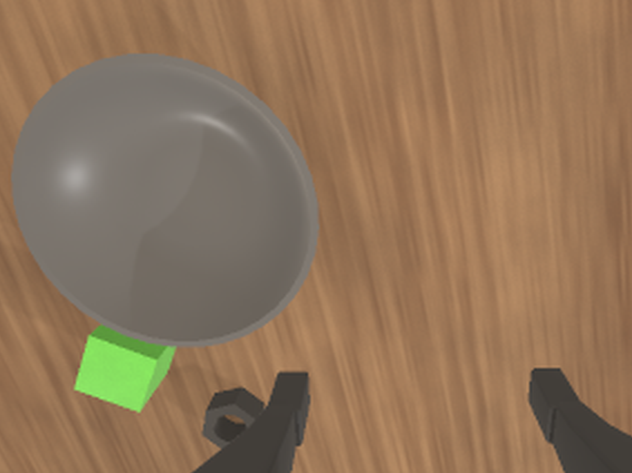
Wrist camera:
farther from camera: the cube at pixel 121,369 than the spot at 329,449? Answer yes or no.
no
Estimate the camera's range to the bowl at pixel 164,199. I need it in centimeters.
22.4 cm or so.
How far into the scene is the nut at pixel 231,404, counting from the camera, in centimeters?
Maybe 24.5 cm.
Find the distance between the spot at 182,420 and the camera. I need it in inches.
Somewhere near 10.6 in.
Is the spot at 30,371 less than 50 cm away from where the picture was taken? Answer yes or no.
yes
